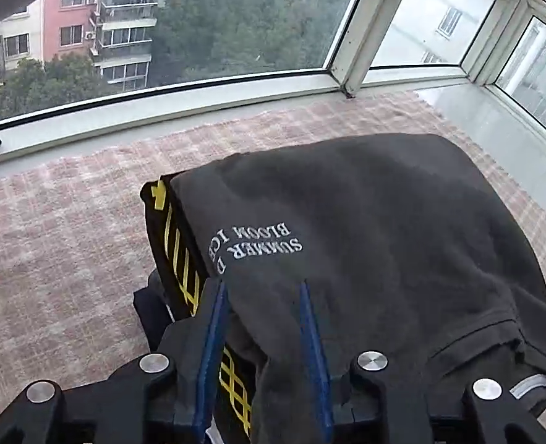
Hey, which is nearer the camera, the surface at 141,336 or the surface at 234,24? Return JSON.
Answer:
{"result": "surface at 141,336"}
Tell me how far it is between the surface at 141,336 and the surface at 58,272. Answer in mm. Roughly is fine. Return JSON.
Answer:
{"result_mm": 94}
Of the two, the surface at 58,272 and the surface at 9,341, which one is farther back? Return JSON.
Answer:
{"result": "surface at 58,272"}
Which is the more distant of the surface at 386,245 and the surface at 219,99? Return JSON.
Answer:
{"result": "surface at 219,99"}
